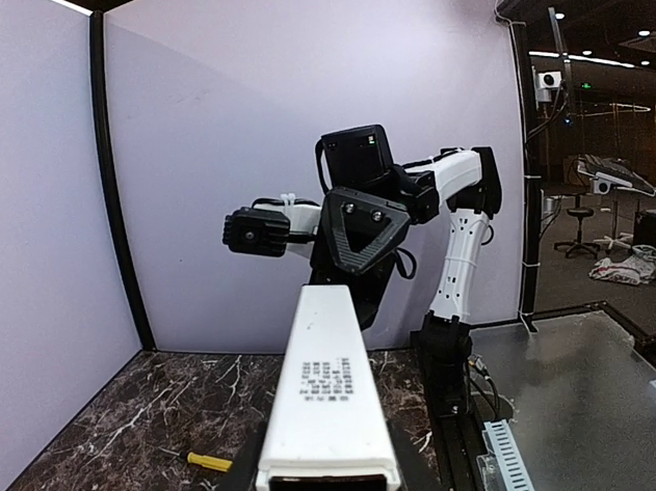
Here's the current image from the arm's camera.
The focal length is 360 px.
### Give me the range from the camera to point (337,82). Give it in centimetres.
~70.0 cm

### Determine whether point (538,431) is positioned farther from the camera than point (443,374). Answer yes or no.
no

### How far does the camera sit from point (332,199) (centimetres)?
~25.9 cm

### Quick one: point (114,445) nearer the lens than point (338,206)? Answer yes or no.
no

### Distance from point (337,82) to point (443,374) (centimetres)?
~61.3 cm

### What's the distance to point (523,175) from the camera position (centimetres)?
~70.7 cm

